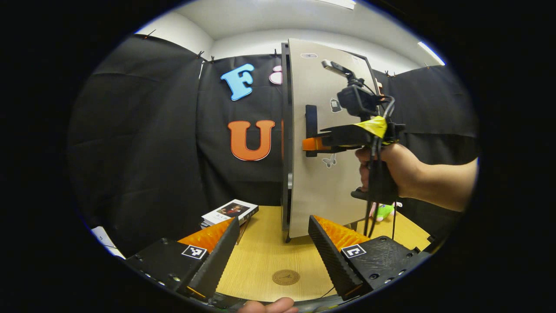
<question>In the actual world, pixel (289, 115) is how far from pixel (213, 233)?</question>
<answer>Straight line: 15.3 in.</answer>
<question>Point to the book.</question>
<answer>(230, 211)</answer>
